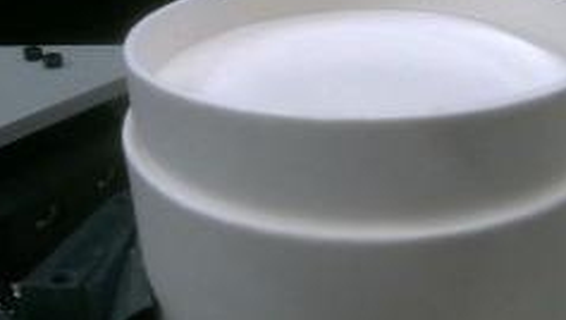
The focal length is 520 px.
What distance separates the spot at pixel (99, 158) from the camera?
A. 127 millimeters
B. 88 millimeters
A.
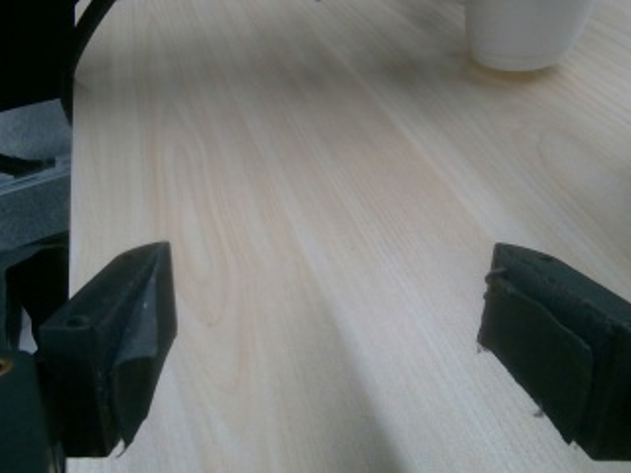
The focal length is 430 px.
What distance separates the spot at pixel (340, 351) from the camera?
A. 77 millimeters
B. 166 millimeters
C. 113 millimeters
B.
